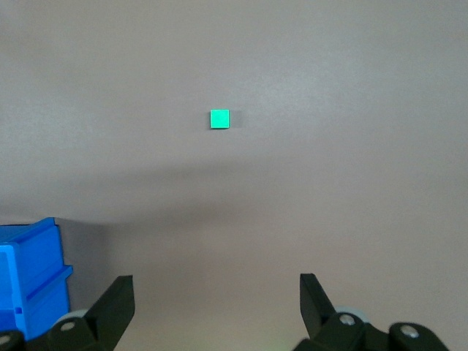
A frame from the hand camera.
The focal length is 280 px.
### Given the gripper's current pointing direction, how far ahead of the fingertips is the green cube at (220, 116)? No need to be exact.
roughly 41 cm

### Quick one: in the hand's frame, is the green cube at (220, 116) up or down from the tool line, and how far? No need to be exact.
13 cm up

